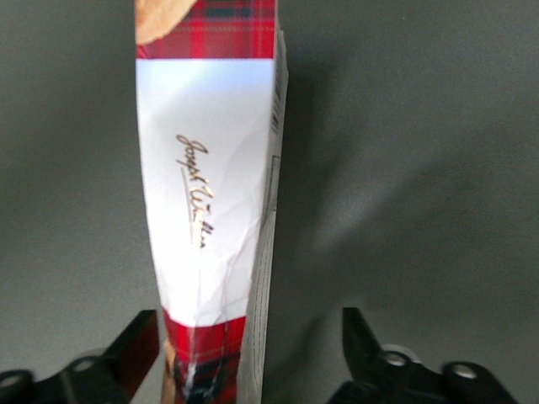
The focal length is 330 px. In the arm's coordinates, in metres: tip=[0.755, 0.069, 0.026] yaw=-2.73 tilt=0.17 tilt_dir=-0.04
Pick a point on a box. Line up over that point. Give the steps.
Box: pixel (211, 211)
Where the gripper would land: (250, 306)
Gap right in the picture ≈ 0.008 m (as if seen from straight overhead; perspective puts the point's pixel left of the landing spot)
Gap up in the picture ≈ 0.058 m
Picture right, in the arm's axes = (cos(yaw), sin(yaw)) = (cos(-2.73), sin(-2.73)) = (-0.916, -0.400)
Picture up, in the arm's axes = (-sin(yaw), cos(yaw)) = (0.400, -0.916)
Move = gap right · picture right + gap up · picture up = 0.008 · (-0.916, -0.400) + 0.058 · (0.400, -0.916) = (0.016, -0.056) m
Goal = tip + move = (0.755, 0.069) + (0.016, -0.056) = (0.771, 0.013) m
Length of the move = √(0.016² + (-0.056)²) = 0.058 m
Lined up before the move (within 0.02 m)? 0.058 ≥ 0.02, so no
